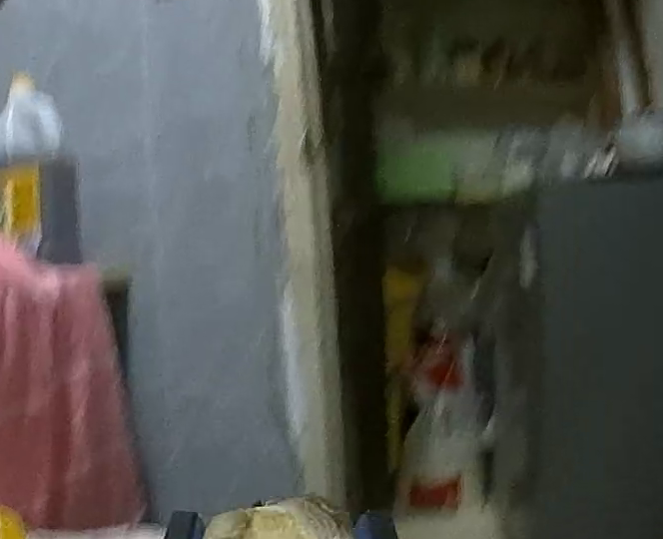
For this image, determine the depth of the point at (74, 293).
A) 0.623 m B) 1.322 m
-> A) 0.623 m
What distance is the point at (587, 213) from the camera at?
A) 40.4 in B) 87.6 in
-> A) 40.4 in
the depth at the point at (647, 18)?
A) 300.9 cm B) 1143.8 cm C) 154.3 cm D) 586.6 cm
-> C) 154.3 cm
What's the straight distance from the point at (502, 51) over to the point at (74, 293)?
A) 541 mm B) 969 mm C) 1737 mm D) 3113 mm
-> C) 1737 mm
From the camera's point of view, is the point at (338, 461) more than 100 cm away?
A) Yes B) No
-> B) No
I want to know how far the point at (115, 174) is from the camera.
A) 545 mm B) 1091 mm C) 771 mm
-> C) 771 mm
